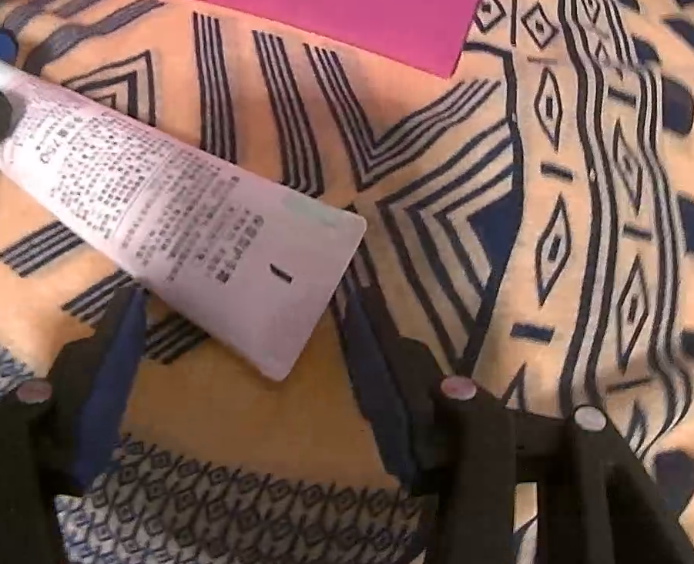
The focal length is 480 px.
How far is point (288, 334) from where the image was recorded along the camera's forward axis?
12.6cm

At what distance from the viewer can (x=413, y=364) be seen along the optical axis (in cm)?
9.5

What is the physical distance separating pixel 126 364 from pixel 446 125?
0.454ft

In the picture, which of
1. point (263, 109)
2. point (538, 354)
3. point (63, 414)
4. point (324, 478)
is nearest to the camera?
point (63, 414)

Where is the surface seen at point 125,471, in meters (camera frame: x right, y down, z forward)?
(-0.052, 0.051, 0.103)

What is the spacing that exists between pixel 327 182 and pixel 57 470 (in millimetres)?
120

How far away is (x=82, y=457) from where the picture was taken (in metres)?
0.07

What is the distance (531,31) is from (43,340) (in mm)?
253

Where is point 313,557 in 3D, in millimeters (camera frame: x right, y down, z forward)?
(-4, 67, 101)

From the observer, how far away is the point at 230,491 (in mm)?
106

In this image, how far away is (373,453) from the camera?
11.9 centimetres

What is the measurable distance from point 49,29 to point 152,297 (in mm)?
142

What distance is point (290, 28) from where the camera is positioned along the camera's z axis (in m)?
0.18

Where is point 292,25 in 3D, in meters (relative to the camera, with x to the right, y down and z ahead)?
(-0.021, -0.112, 0.186)

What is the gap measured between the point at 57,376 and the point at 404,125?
142 mm

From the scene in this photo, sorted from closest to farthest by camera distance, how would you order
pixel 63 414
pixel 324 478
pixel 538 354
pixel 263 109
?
pixel 63 414 < pixel 324 478 < pixel 538 354 < pixel 263 109

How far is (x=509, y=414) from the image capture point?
81 millimetres

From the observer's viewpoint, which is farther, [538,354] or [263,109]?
[263,109]

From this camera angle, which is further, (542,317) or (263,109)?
(263,109)

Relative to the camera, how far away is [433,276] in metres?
0.15

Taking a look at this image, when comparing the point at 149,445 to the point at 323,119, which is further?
the point at 323,119

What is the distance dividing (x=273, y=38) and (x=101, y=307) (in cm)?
13.3

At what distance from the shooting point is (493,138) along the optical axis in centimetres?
17.1
